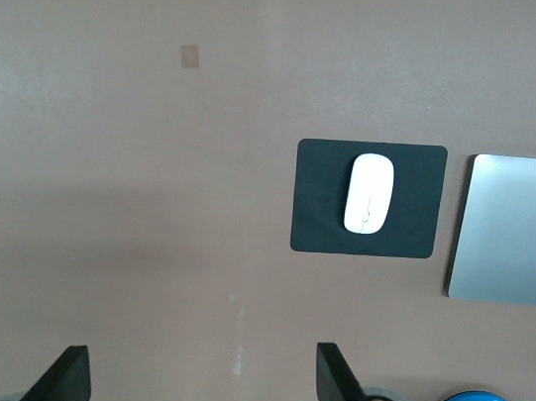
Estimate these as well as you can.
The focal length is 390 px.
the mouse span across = 5.6 cm
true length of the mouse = 11.0 cm
